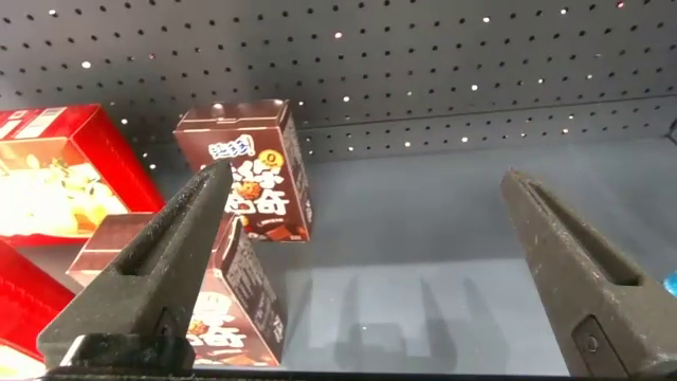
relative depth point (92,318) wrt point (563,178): -348mm.
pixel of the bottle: Not in the image.
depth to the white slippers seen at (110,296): Not in view.
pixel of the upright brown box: (249,174)
